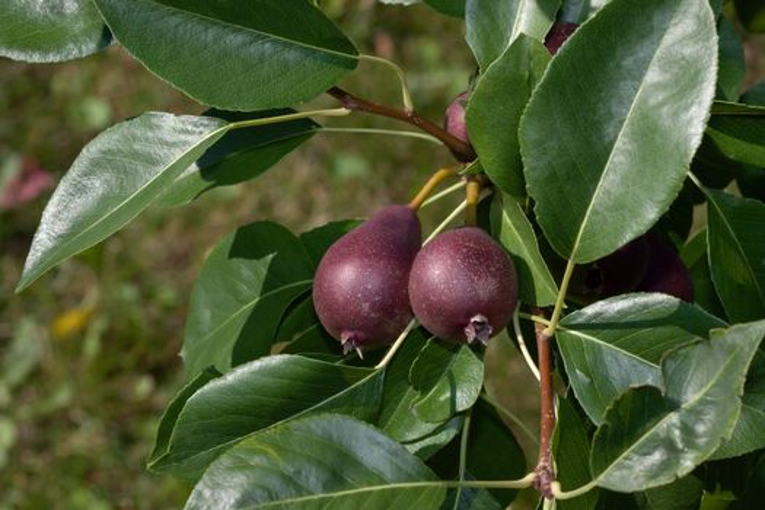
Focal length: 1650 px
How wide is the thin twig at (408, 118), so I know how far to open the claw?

Roughly 0.004 metres

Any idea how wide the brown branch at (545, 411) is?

Roughly 0.005 metres

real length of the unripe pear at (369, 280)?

Roughly 0.052 metres

